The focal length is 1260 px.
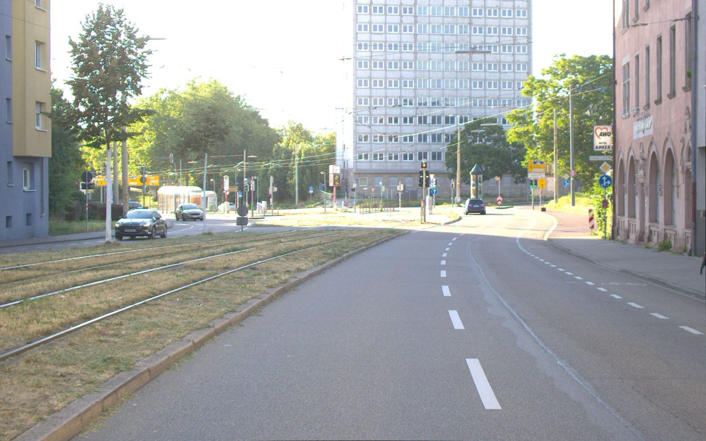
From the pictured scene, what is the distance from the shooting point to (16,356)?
10813 mm

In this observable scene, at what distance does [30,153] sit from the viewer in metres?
56.4

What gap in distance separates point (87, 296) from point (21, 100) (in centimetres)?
4085

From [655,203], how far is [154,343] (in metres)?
37.7

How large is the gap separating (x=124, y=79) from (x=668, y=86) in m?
18.3

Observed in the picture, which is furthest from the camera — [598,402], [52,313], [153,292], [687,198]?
[687,198]

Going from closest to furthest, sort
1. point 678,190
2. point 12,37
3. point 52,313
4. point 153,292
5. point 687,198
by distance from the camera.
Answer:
point 52,313, point 153,292, point 687,198, point 678,190, point 12,37

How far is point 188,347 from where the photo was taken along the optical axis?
40.5 feet

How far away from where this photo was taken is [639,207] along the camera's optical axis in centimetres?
5116

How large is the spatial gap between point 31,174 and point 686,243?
30797 millimetres

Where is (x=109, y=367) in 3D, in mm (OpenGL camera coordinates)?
(-1961, -1219, -10219)

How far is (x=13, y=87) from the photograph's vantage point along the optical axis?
54.9m

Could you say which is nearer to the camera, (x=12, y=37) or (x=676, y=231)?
(x=676, y=231)

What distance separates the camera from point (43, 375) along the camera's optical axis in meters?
9.89

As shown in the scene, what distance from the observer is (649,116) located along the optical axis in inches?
1885

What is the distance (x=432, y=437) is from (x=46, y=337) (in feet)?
18.3

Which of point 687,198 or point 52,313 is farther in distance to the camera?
point 687,198

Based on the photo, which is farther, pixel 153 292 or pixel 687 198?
pixel 687 198

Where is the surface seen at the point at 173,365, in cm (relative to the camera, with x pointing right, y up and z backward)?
(-157, -132, -1117)

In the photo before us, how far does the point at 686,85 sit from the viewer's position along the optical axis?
131ft

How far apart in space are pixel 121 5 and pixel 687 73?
1903cm

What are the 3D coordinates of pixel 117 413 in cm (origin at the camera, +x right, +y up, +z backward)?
(-163, -138, -883)

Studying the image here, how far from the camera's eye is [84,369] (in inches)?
405
